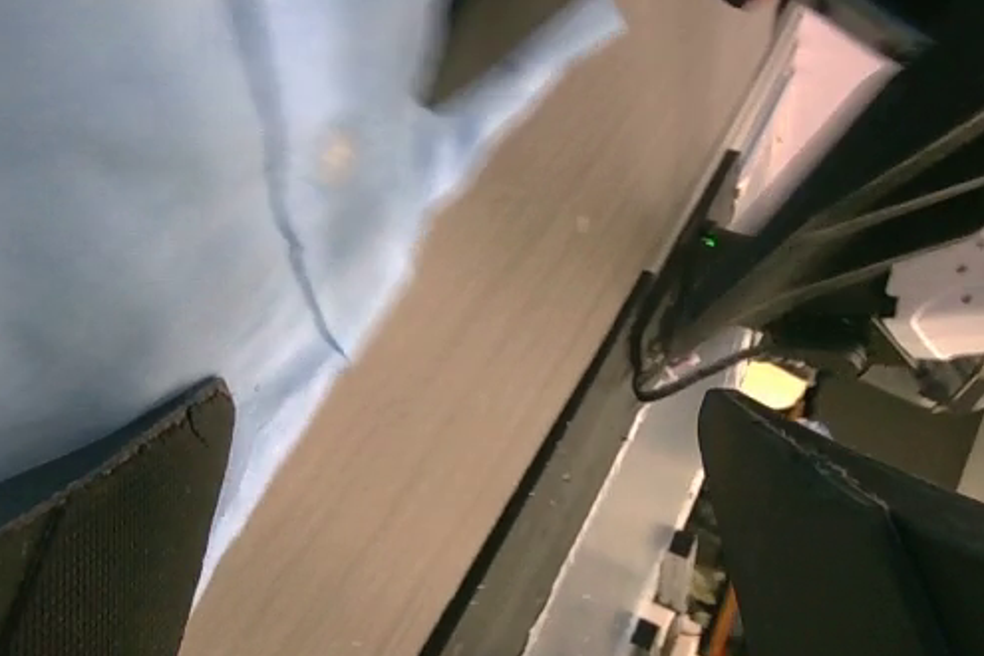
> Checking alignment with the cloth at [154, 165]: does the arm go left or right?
left
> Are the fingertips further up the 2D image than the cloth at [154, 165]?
no
